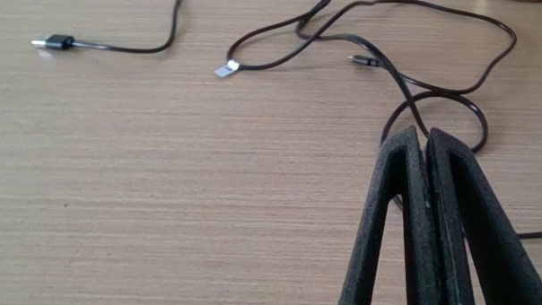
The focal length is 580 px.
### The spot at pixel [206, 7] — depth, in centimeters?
About 51.8cm

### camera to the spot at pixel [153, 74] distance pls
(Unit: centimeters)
About 46.2cm

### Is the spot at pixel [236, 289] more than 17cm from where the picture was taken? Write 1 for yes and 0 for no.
1

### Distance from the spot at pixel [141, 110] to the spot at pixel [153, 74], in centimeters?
About 4.2cm

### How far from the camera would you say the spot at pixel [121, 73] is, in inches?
About 18.3in

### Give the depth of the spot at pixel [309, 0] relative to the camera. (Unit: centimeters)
About 51.5cm

